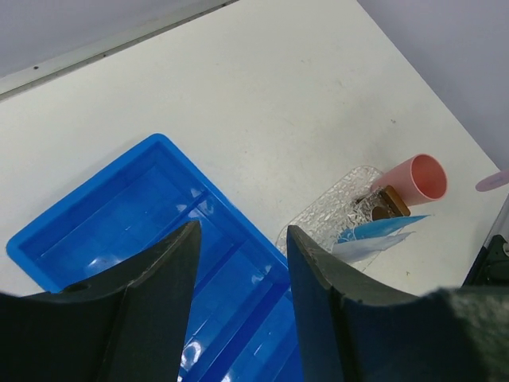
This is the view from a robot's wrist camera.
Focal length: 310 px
The remaining forward travel before the fingers are even with the blue bin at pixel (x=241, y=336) is 1.4 inches.
Lining my fingers up with the blue bin takes a sideways move of 0.4 inches to the left.
